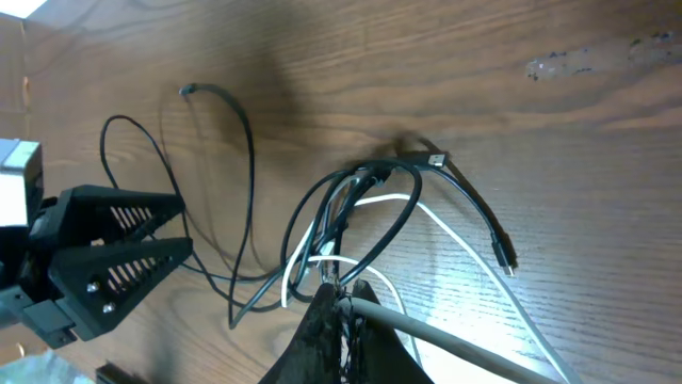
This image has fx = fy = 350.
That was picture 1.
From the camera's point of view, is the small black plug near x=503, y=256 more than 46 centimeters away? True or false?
false
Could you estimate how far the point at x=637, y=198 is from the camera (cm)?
21.0 centimeters or so.
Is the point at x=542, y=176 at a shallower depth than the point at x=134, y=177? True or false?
true
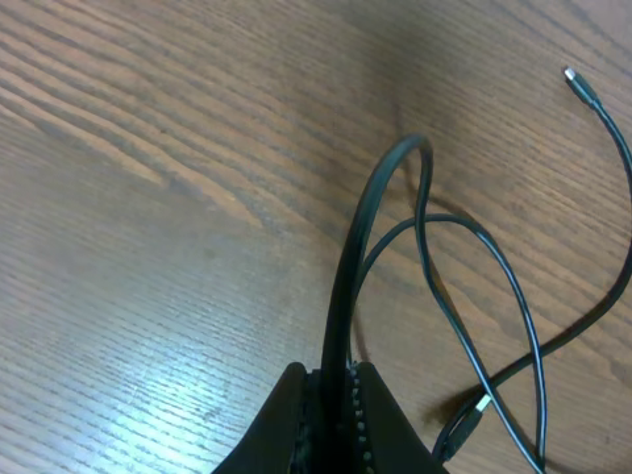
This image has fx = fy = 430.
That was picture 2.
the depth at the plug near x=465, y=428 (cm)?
25.5 centimeters, roughly.
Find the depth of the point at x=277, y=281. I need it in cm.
Close to 25.2 centimeters.
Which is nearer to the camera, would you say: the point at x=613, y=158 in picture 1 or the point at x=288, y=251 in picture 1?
The nearer one is the point at x=613, y=158 in picture 1.
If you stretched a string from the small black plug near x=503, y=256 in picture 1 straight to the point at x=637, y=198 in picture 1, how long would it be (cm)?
They're about 8.7 centimeters apart.
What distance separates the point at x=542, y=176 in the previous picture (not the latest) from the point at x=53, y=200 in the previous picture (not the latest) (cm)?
My estimate is 36.4 centimeters.
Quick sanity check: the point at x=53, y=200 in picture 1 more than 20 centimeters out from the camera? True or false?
true
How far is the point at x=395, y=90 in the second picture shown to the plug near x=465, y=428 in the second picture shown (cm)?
Looks like 21.3 centimeters.
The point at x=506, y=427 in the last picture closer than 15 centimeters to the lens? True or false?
false
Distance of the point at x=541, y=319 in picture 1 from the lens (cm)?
Around 24.3 centimeters.
